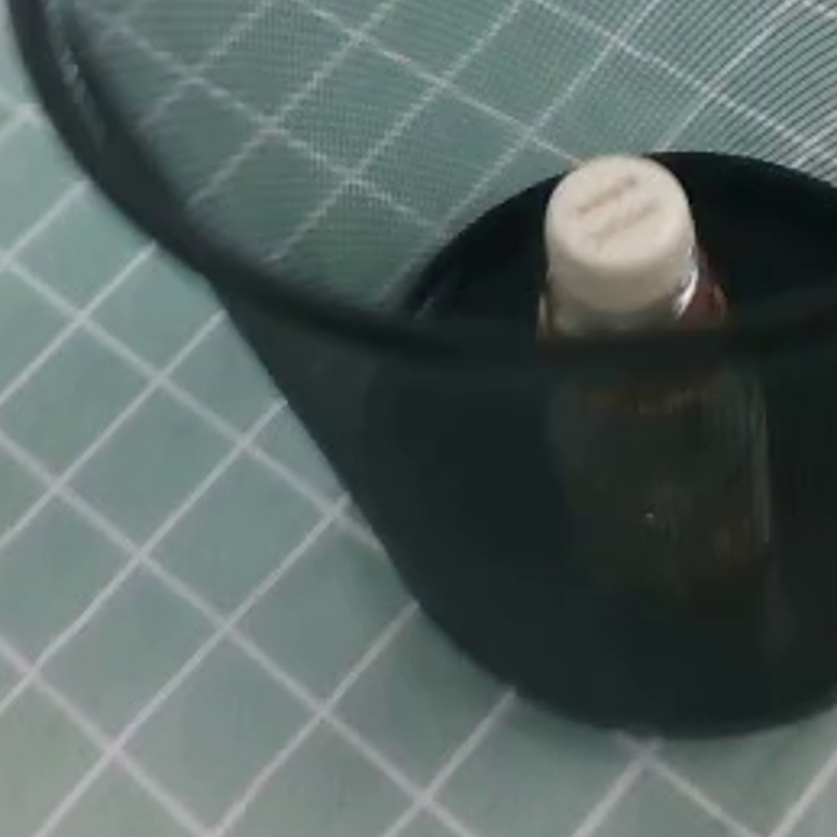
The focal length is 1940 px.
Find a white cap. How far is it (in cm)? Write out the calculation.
Pixel: (622, 234)
Endpoints: (611, 160), (627, 311)
Size in the image = √((627 - 611)² + (311 - 160)²) = 152 px
True size ≈ 3.3 cm
Depth = focal length × true size / size in the image = 1940 × 3.3 / 152 = 42.1 cm
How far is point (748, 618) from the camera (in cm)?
49.4
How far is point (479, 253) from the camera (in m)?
0.609
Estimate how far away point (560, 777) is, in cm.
54.2
